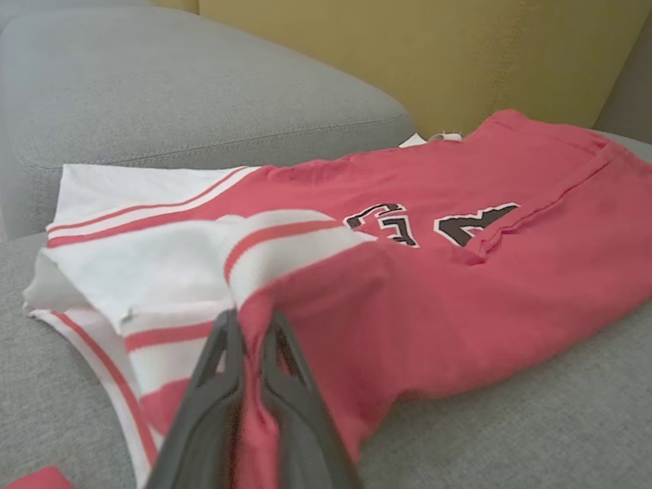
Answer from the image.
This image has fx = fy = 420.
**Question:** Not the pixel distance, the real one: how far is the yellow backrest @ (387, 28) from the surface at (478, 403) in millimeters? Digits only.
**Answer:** 701

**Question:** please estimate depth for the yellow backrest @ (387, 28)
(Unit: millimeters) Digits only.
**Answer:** 734

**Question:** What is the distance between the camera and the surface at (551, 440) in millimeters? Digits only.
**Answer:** 153

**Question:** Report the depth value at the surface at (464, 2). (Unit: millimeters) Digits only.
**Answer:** 625

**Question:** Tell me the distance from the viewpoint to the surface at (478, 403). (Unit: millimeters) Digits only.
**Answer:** 161

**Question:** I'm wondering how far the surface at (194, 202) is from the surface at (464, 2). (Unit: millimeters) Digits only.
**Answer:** 529

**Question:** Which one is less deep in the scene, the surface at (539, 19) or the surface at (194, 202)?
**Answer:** surface at (194, 202)

